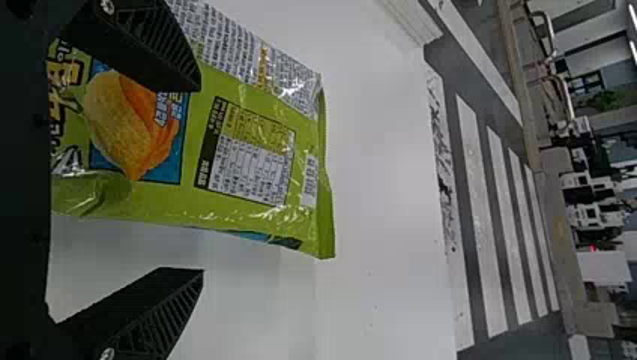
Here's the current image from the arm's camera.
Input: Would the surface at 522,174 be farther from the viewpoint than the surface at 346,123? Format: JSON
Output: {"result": true}
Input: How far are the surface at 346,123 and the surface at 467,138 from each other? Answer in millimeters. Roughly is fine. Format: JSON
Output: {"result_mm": 3195}
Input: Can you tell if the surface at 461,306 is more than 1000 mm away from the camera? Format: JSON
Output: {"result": true}
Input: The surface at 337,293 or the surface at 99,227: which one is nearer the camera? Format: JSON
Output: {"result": "surface at 99,227"}
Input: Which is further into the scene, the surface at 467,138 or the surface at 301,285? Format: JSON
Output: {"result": "surface at 467,138"}
